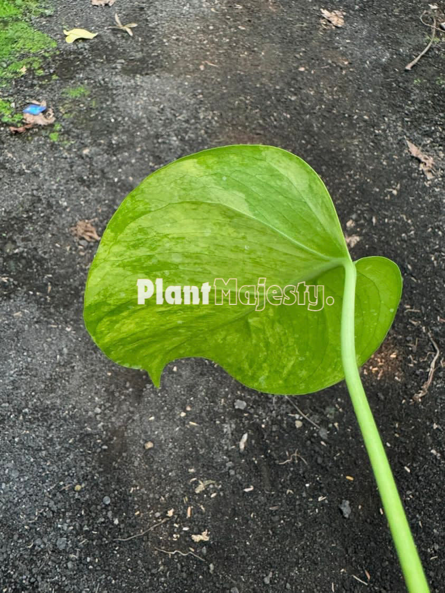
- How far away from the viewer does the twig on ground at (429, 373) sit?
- 1.20 metres
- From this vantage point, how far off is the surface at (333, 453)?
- 1.14 metres
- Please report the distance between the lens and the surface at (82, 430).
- 1.14 metres
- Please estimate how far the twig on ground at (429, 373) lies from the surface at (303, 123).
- 0.46 metres
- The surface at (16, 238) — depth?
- 1.26 metres
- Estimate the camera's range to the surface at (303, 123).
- 1.40 metres
